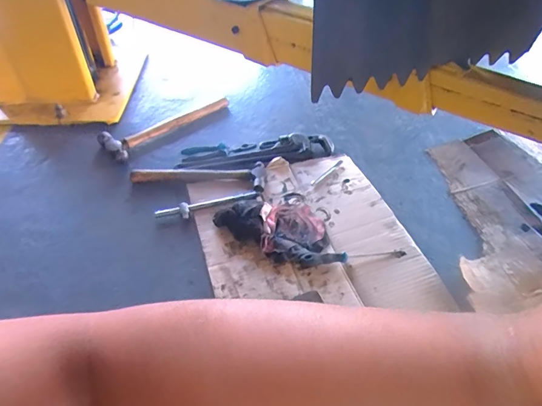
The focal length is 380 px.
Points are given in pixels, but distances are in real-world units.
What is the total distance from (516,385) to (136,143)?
1.039m

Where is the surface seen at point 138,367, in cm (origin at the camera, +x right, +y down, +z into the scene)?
(-7.0, 8.7, 20.1)

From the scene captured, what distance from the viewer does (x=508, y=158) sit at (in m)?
1.033

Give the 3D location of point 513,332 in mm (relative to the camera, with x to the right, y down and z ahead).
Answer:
(107, 57, 169)

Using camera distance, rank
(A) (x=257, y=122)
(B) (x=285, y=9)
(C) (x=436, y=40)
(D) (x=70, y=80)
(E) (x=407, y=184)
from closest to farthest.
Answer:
1. (C) (x=436, y=40)
2. (B) (x=285, y=9)
3. (E) (x=407, y=184)
4. (A) (x=257, y=122)
5. (D) (x=70, y=80)

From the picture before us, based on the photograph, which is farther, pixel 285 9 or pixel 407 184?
pixel 407 184

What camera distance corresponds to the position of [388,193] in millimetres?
961

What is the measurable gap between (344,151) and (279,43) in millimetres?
471

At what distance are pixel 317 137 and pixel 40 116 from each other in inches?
32.34

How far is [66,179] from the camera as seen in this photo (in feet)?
3.122

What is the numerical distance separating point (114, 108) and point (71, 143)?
218 millimetres

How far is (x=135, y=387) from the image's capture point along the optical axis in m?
0.199

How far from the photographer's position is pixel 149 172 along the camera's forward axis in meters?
0.961

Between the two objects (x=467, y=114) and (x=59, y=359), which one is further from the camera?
(x=467, y=114)

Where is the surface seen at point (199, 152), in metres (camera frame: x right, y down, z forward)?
(-0.194, -0.137, 1.028)

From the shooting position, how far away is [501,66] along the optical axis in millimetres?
607

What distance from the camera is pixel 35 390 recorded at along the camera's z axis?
7.25 inches

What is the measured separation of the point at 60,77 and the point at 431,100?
49.87 inches

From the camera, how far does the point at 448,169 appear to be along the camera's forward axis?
1018mm

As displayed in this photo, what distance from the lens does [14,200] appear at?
2.951 feet

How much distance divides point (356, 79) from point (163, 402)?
1.484 feet

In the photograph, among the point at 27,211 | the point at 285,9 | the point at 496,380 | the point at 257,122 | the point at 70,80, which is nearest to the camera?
the point at 496,380

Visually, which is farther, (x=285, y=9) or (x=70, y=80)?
(x=70, y=80)
